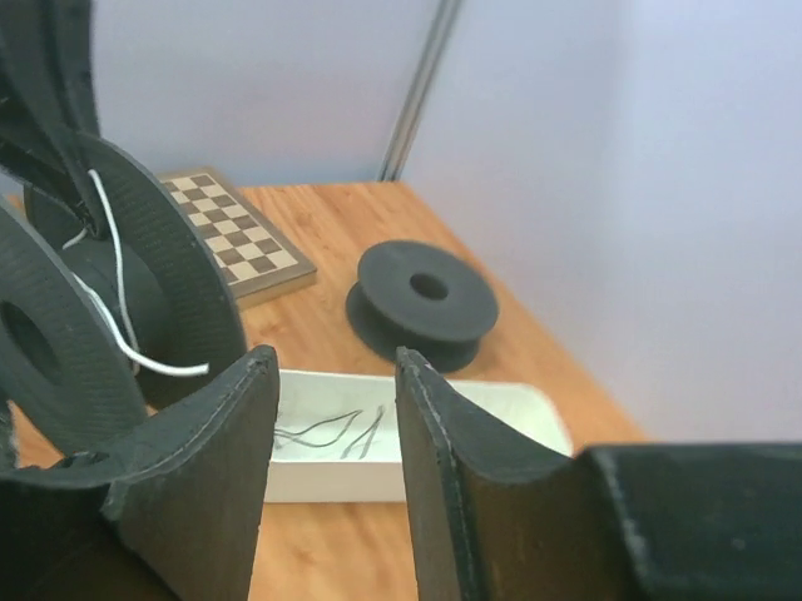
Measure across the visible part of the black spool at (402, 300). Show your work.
Actual size ≈ 17.8 cm
Edges: (355, 284), (488, 330)
Size in the image = √((488 - 355)² + (330 - 284)²) = 141 px
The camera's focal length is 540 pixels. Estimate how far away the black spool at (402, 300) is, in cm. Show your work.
Distance = focal length × actual size / size in the image = 540 × 17.8 / 141 = 68.2 cm
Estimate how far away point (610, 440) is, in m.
0.691
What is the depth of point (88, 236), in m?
0.300
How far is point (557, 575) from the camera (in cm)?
3.9
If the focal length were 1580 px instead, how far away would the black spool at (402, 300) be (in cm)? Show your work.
Distance = focal length × actual size / size in the image = 1580 × 17.8 / 141 = 199.5 cm
